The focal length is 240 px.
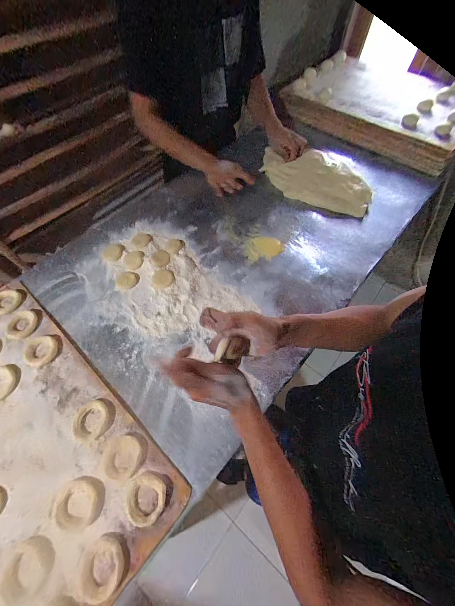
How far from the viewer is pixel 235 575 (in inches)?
40.16

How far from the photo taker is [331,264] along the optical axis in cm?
58.5

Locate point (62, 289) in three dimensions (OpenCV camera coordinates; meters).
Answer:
(-0.389, -0.031, 0.574)

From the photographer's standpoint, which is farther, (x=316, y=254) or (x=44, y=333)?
(x=316, y=254)

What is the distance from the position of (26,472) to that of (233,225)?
65.8 centimetres

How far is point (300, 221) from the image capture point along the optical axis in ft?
2.198

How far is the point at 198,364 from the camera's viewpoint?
0.324m

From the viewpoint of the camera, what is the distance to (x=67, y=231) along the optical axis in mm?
1581

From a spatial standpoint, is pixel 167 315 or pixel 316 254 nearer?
pixel 167 315

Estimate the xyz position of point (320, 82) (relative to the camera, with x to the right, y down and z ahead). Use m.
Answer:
(0.315, -0.751, 0.826)

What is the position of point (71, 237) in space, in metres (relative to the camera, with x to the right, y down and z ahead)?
(-1.035, -0.436, 1.607)

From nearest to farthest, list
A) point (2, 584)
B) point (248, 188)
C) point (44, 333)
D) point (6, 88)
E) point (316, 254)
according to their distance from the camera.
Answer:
point (2, 584), point (44, 333), point (316, 254), point (248, 188), point (6, 88)

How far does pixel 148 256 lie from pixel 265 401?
43.4 centimetres

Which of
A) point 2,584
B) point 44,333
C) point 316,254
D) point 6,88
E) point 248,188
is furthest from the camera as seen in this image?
point 6,88

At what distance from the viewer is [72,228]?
158.8 cm

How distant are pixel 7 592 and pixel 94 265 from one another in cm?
57.2

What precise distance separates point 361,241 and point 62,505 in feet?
2.650

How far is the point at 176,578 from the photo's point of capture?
38.68 inches

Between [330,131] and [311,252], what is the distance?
530mm

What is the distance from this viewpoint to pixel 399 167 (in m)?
0.761

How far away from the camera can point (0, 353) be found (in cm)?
49.2

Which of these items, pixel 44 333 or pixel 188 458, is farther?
pixel 44 333

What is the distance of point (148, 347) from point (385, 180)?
829 mm
